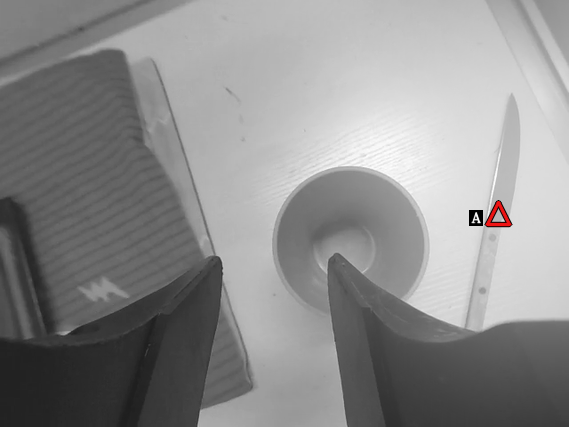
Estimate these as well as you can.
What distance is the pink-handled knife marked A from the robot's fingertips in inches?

Approximately 10 inches.

